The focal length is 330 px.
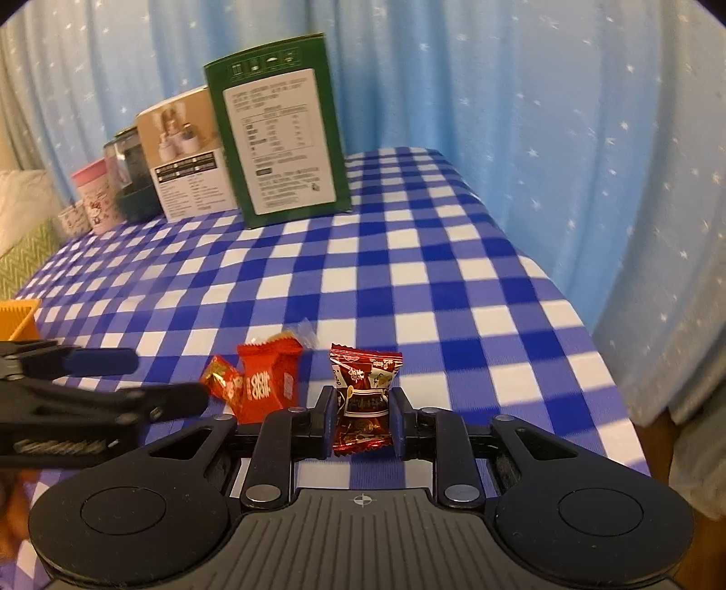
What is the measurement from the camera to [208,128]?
0.365 m

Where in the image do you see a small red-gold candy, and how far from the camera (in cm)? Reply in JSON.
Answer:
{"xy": [223, 379], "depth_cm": 18.9}

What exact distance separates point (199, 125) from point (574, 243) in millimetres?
741

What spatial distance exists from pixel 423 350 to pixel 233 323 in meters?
0.151

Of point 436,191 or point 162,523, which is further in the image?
point 436,191

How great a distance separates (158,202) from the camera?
1.591 ft

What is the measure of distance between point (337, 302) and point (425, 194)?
0.212 metres

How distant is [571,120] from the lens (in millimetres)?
464

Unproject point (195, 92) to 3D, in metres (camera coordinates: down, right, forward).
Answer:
(-0.286, -0.216, 0.331)

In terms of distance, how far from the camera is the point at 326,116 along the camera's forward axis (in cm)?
30.1

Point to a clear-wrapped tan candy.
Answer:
(283, 335)

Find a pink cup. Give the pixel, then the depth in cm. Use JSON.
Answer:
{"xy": [92, 194], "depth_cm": 46.2}

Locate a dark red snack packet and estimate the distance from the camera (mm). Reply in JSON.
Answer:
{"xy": [365, 368], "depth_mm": 142}

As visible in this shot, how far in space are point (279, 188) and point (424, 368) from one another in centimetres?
25.9

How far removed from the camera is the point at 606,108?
42.7 centimetres

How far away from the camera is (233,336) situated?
248mm

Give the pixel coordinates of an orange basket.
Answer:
(17,315)

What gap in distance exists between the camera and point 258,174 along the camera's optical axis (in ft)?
1.109

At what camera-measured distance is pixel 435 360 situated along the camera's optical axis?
0.692 feet

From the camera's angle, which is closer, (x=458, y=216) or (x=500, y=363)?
(x=500, y=363)

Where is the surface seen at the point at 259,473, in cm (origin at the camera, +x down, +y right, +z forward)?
(3.3, -2.1, 6.3)

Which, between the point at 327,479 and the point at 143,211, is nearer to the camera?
the point at 327,479
